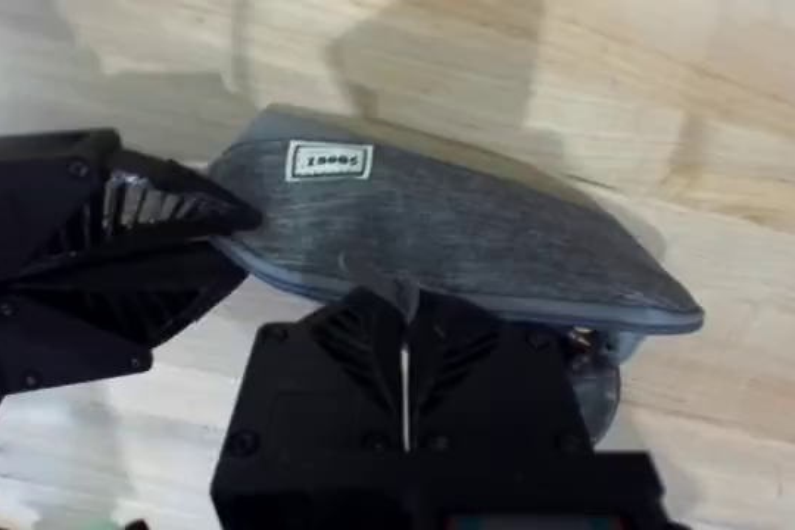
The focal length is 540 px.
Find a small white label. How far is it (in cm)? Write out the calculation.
Position in the image: (323, 161)
Endpoints: (287, 161), (371, 161)
Size in pixels = 371 - 287 = 84 px
Physical size ~ 3.7 cm
Depth = focal length * physical size / size in pixels = 540 * 3.7 / 84 = 23.8 cm
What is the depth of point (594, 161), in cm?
27.4
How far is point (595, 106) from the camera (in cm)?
26.1
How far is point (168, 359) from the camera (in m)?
0.340
